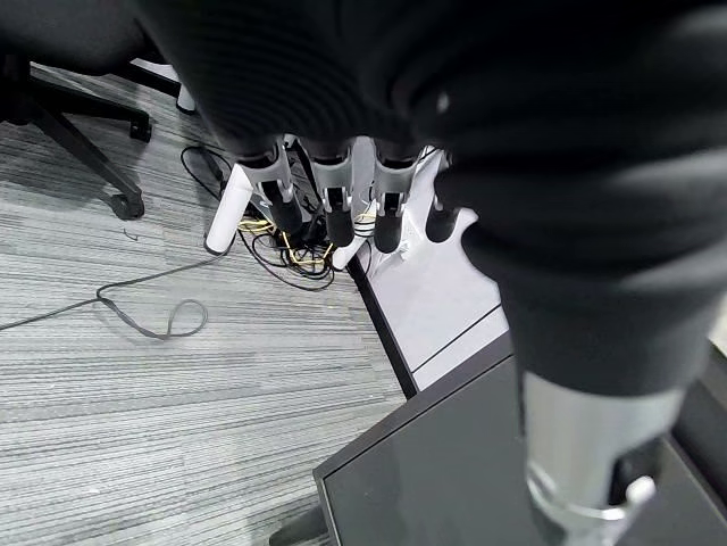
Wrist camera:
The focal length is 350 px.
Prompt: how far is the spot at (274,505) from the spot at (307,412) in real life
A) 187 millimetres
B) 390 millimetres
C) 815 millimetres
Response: A)

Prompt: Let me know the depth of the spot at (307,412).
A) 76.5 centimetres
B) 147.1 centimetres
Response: A)

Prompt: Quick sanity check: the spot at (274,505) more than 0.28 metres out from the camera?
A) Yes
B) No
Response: A)

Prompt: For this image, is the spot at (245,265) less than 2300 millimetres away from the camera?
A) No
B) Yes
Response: B)

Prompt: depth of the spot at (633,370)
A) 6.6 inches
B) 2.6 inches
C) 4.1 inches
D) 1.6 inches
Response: B)

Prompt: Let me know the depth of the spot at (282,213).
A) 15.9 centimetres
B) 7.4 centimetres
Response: A)

